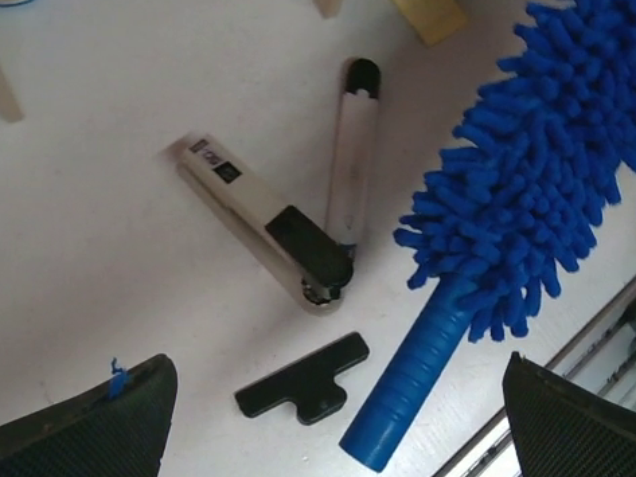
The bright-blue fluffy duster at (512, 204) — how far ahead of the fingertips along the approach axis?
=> The forward offset of the bright-blue fluffy duster at (512, 204) from the gripper's fingertips along the gripper's pointing direction is 11.2 centimeters.
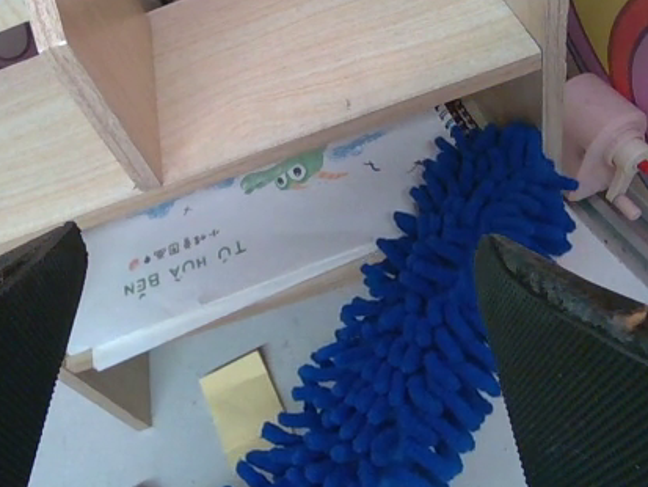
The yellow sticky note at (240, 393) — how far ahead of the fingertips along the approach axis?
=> The forward offset of the yellow sticky note at (240, 393) from the gripper's fingertips along the gripper's pointing direction is 9.1 centimeters.
